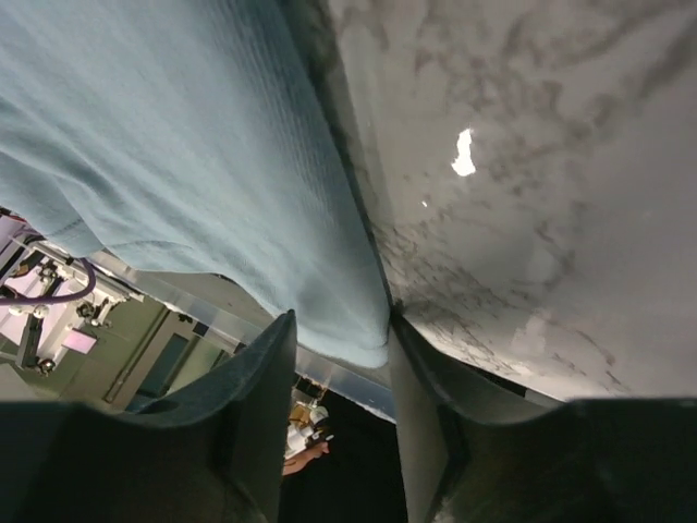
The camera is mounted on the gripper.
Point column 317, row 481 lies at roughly 86 cm from the camera.
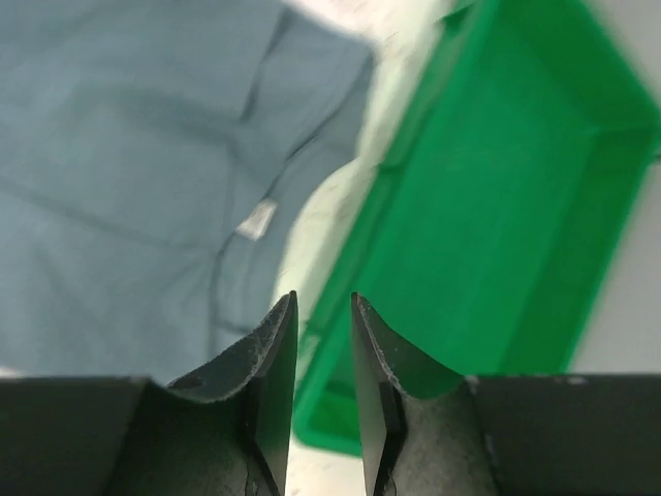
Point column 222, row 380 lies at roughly 7 cm from the camera.
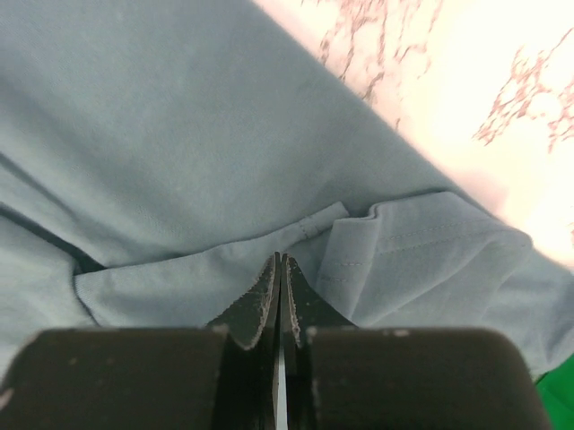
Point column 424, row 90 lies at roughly 16 cm from the camera.
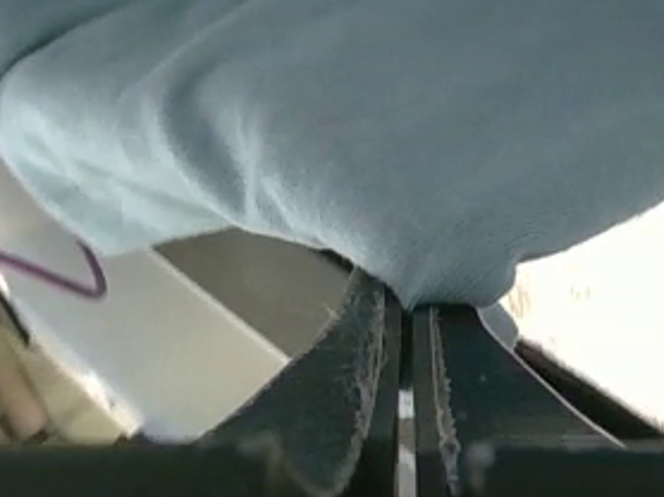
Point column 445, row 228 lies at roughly 14 cm from the camera.
